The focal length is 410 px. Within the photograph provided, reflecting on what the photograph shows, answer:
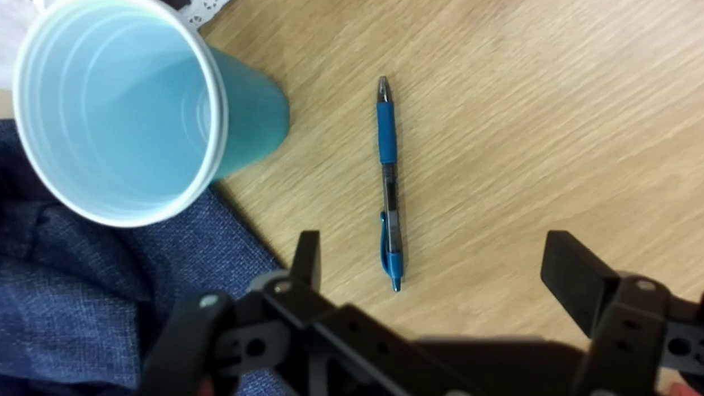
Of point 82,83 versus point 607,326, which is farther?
point 82,83

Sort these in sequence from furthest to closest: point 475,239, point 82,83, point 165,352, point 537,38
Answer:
point 475,239, point 537,38, point 82,83, point 165,352

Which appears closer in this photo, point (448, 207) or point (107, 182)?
point (107, 182)

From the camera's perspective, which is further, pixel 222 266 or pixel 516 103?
pixel 222 266

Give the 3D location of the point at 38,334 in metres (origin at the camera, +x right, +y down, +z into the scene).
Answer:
(-0.224, 0.098, 0.296)

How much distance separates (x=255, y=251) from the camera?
0.296m

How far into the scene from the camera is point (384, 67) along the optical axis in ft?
0.867

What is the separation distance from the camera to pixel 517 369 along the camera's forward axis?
0.284 feet

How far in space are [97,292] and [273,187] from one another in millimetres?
143

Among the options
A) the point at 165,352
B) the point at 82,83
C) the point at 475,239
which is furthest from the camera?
the point at 475,239

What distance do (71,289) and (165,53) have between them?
0.589 feet

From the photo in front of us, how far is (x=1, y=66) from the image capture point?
289 mm

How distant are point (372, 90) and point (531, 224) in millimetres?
133

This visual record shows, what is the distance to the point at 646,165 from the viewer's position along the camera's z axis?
245 mm

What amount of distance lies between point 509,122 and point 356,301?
0.159 metres

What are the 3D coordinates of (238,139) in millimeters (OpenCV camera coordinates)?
(-52, -27, 190)

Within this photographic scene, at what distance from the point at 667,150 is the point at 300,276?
23.7 cm

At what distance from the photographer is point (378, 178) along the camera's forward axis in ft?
0.913

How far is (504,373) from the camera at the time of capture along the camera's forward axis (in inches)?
3.37

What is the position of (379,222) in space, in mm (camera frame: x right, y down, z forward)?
(19, 17, 283)

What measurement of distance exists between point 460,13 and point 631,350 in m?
0.219

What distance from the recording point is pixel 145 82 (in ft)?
0.765

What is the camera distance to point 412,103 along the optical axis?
26.5 centimetres
